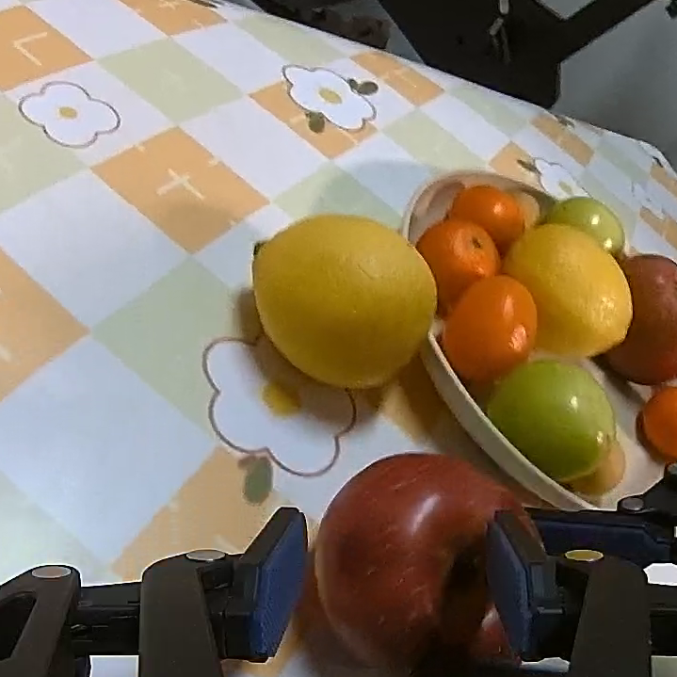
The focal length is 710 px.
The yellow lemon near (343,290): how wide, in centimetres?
5.9 centimetres
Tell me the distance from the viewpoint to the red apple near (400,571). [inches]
5.7 inches
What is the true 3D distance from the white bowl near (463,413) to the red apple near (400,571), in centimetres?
10.9 centimetres
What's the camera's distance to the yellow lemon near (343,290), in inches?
8.4 inches
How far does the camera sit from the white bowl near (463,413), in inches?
9.8 inches
